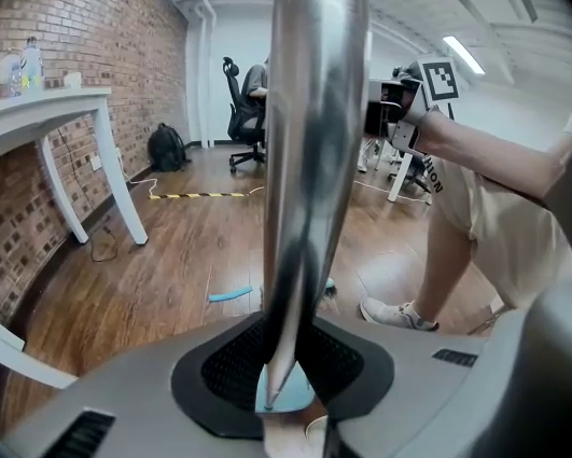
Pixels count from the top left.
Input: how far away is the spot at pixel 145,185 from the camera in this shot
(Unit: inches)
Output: 48.1 inches.
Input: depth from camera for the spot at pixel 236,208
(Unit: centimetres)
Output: 107.5 centimetres.
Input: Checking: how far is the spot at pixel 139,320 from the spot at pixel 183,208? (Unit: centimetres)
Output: 77.6 centimetres.
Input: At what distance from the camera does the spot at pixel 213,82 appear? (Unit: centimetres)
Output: 193.1 centimetres.
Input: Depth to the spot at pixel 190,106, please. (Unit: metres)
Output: 2.139 metres.
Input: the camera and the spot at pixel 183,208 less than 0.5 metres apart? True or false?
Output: False.
